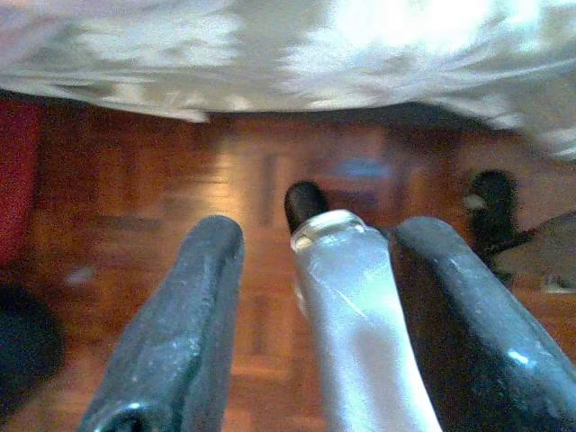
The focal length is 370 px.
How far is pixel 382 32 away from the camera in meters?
0.218

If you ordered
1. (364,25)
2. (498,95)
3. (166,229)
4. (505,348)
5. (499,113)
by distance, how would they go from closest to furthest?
(505,348) → (364,25) → (498,95) → (499,113) → (166,229)

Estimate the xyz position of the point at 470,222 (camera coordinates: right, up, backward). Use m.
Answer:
(0.315, -0.012, -0.631)

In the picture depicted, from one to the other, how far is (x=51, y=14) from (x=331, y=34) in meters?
0.150

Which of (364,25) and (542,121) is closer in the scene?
(364,25)

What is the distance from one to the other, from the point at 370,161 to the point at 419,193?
103 millimetres

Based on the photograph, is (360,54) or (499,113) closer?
(360,54)

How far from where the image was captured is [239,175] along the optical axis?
0.644 metres

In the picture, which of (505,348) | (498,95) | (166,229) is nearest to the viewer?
(505,348)

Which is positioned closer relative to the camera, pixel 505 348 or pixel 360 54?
pixel 505 348

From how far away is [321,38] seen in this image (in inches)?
8.88

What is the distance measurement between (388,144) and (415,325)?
1.876 feet

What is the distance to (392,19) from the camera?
0.694 ft

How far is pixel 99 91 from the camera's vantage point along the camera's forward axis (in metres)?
0.333

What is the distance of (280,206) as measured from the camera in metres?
0.649

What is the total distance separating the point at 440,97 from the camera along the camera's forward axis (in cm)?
31.0

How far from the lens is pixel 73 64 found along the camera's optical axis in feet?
0.827

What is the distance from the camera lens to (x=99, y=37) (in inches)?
8.53

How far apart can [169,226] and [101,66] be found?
440 millimetres

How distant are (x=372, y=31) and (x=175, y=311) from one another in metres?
0.214

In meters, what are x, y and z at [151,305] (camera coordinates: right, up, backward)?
(-0.024, -0.016, -0.063)

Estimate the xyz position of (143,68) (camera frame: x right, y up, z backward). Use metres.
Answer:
(-0.111, 0.111, -0.270)

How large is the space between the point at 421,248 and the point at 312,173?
0.559 metres
